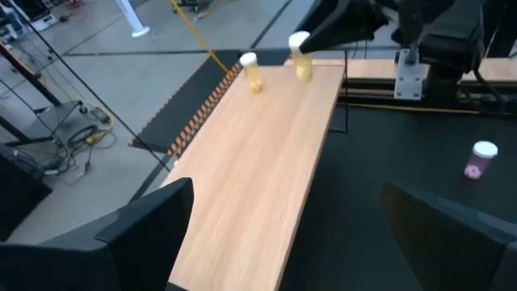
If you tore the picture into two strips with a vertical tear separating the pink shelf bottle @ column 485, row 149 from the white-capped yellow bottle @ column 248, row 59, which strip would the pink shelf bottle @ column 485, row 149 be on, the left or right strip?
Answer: right
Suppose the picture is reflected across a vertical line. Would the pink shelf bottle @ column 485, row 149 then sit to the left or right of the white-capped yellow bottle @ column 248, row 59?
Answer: left
